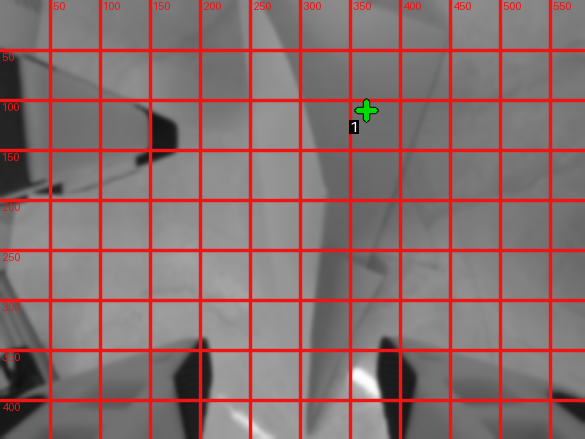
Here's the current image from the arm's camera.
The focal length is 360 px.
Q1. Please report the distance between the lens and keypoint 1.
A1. 0.16 m

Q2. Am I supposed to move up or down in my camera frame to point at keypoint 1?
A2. Up

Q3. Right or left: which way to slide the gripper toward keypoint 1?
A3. Right

